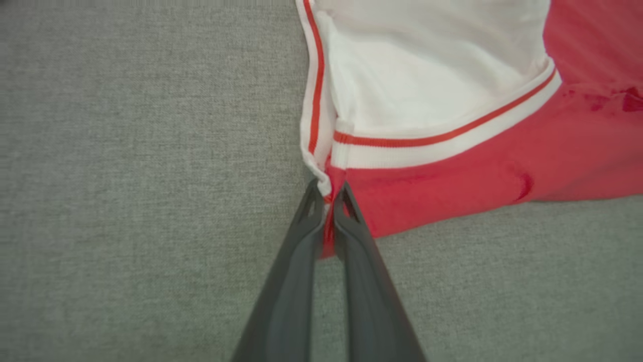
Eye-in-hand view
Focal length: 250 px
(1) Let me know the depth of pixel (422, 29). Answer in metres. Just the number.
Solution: 0.138
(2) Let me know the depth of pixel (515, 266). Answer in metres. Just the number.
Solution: 0.124
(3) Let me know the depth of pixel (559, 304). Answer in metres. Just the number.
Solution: 0.124
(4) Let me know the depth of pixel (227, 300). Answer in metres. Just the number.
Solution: 0.102
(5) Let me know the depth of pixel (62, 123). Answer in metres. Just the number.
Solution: 0.108
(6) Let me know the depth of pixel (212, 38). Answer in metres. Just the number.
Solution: 0.129
